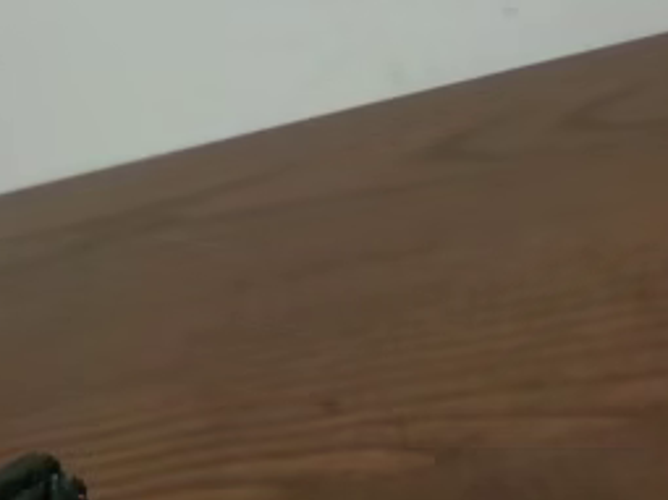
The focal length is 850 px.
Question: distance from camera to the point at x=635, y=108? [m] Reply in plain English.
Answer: The point at x=635, y=108 is at a depth of 0.486 meters.

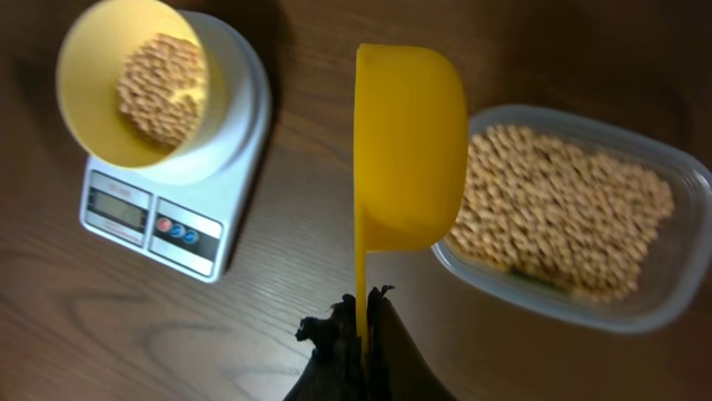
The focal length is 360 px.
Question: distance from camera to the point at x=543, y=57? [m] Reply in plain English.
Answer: The point at x=543, y=57 is at a depth of 0.281 meters.

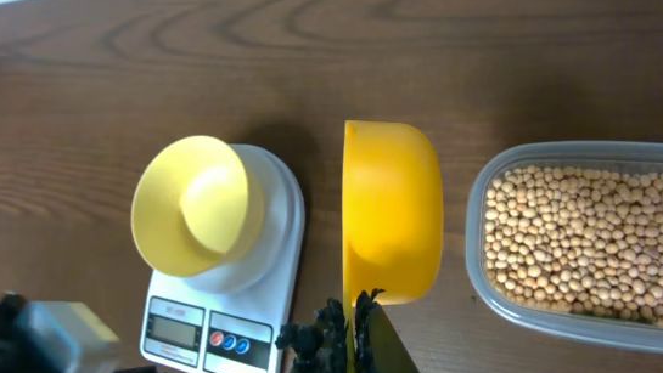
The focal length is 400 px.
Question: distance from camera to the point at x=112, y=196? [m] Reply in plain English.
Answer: The point at x=112, y=196 is at a depth of 0.474 meters.

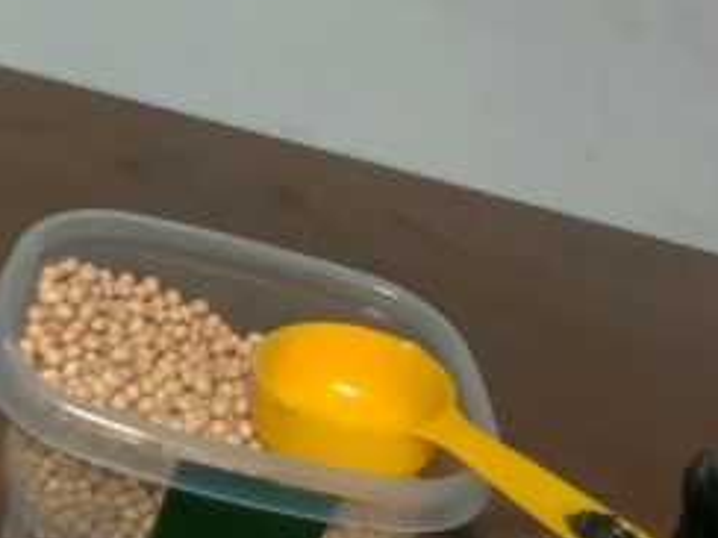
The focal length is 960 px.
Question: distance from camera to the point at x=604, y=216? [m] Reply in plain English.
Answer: The point at x=604, y=216 is at a depth of 0.700 meters.

